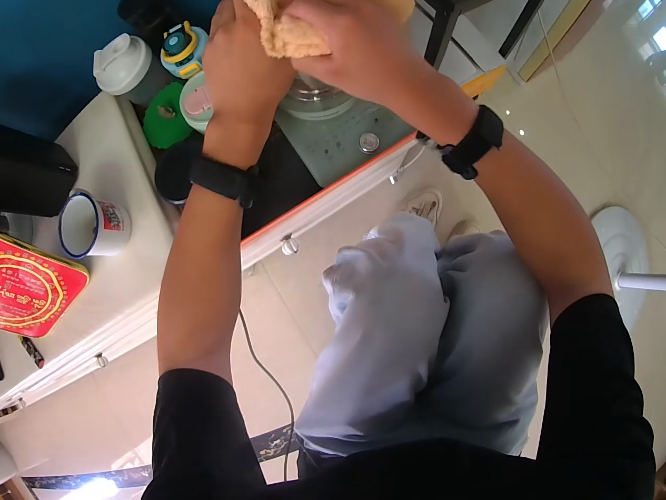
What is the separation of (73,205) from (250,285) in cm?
56.6

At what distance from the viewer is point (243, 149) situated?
0.24m

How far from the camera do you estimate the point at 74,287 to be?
340 millimetres

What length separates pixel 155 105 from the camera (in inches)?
15.39

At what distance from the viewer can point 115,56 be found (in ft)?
0.96

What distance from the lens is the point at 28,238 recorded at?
35.6 cm

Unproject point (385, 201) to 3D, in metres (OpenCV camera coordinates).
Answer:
(0.135, -0.121, 0.807)

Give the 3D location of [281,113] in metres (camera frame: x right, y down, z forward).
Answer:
(-0.074, -0.206, 0.454)

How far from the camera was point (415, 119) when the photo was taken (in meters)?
0.23

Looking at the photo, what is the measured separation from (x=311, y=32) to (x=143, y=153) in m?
0.29

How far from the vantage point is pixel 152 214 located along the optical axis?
347 mm

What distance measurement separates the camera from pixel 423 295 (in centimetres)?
29.4

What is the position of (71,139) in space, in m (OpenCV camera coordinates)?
(-0.398, -0.169, 0.356)

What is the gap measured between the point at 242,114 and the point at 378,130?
239mm

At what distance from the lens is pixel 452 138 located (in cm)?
22.8
